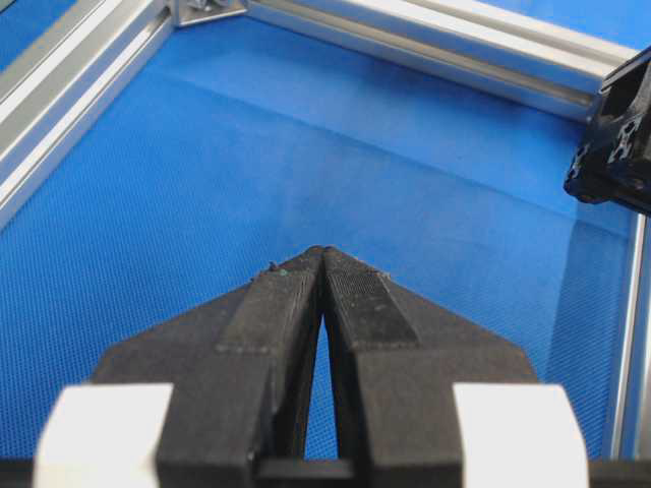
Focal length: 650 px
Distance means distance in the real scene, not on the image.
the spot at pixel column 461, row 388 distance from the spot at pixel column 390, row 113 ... 0.250 meters
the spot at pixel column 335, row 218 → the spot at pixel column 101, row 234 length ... 0.093 meters
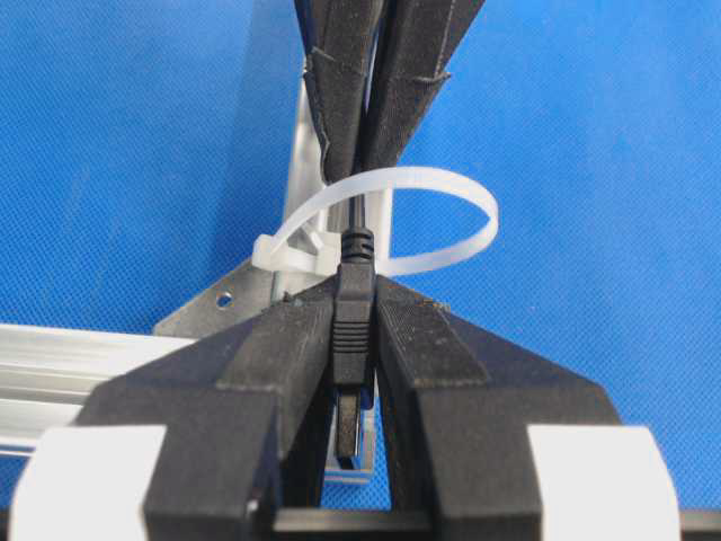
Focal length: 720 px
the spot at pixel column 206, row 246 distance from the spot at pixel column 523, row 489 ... 0.170 meters
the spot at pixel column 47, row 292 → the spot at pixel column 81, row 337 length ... 0.043 meters
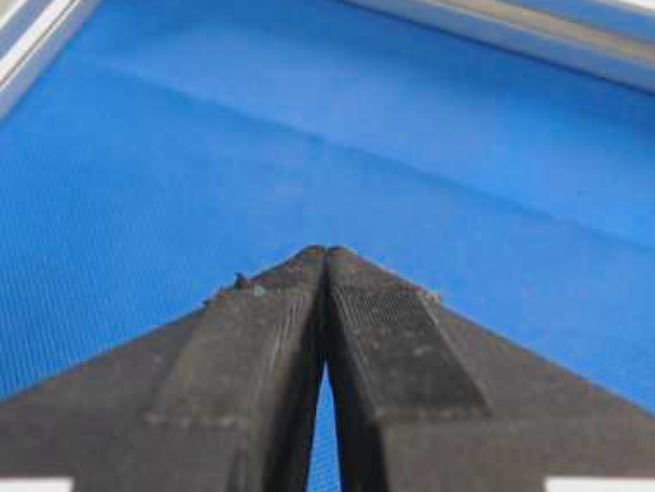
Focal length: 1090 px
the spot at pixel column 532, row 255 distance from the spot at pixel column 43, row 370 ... 0.125 meters
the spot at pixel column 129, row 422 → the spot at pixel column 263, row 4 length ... 0.273 meters
